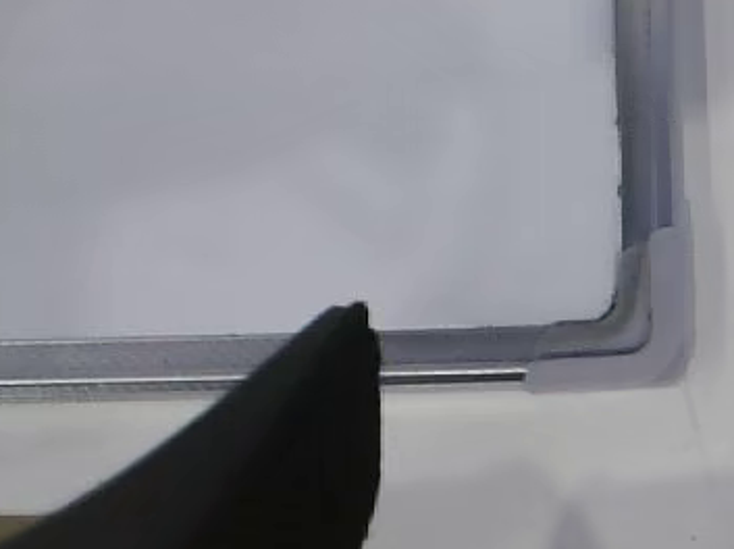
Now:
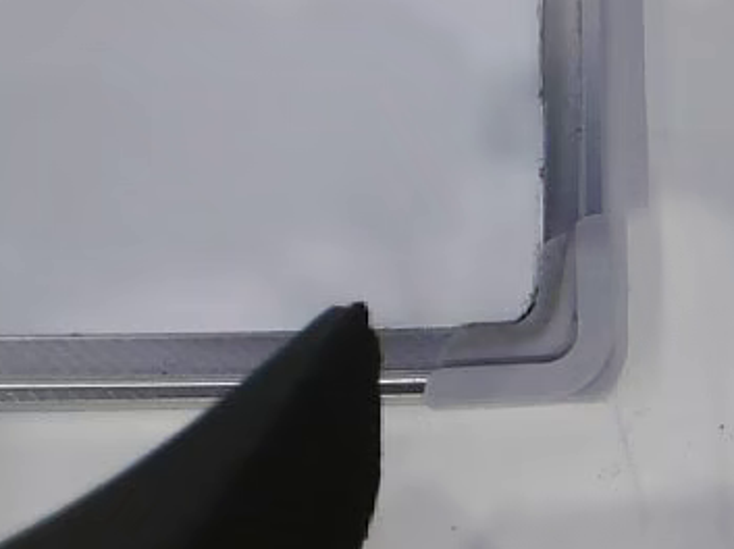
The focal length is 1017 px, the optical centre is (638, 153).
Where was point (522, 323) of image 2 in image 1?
[605, 321]
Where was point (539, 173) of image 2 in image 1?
[617, 191]
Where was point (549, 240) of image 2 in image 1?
[627, 249]
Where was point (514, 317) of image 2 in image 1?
[598, 315]
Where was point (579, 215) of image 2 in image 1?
[652, 227]
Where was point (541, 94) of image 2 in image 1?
[617, 122]
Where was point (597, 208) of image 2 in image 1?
[668, 220]
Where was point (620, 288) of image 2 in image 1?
[688, 289]
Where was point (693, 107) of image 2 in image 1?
out of view
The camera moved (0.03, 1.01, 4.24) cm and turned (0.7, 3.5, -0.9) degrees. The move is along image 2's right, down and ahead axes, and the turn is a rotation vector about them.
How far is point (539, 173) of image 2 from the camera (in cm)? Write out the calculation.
In image 1: (617, 191)
Lens distortion: small
Without the rotation = (617, 191) rotated by (-0.7, -3.5, 0.9) degrees = (554, 203)
Shift in y = 203 − 173 = 30 px
Pixels from centre = 203 − 153 = 50 px
Depth = (focal length × move down − pixels from centre × move ahead) ÷ shift = (1017 × 1.01 − 50 × 4.24) ÷ 30 = (1027.17 − 212) ÷ 30 = 815.17 ÷ 30 = 27.2 cm
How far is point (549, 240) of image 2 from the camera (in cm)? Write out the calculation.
In image 1: (627, 249)
Lens distortion: small
Without the rotation = (627, 249) rotated by (-0.7, -3.5, 0.9) degrees = (563, 261)
Shift in y = 261 − 240 = 21 px
Pixels from centre = 261 − 153 = 108 px
Depth = (focal length × move down − pixels from centre × move ahead) ÷ shift = (1017 × 1.01 − 108 × 4.24) ÷ 21 = (1027.17 − 457.92) ÷ 21 = 569.25 ÷ 21 = 27.1 cm
